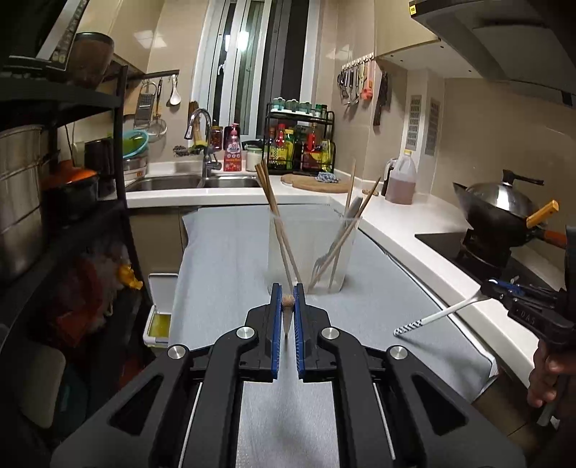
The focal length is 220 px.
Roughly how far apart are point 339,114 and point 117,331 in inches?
59.56

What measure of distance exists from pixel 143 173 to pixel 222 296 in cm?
107.9

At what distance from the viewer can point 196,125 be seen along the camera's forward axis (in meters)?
1.14

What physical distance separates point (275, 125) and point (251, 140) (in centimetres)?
21.1

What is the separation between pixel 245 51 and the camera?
106.1 centimetres

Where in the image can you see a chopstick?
[287,300]

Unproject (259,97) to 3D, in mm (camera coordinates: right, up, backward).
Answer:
(-187, 876, -1221)

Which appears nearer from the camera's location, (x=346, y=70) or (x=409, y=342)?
(x=409, y=342)

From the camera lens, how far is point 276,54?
1.11 metres

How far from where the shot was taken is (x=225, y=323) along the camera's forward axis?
31.5 centimetres

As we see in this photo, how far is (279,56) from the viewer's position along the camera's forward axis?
1.12 meters

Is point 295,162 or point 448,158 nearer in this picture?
point 448,158

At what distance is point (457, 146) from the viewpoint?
2.520 ft

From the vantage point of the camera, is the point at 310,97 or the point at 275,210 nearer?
the point at 275,210

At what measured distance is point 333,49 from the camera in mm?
1077

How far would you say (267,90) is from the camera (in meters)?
1.21

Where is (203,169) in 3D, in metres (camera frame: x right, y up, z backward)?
(-0.461, 0.350, -1.110)

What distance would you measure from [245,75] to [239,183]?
0.76 metres
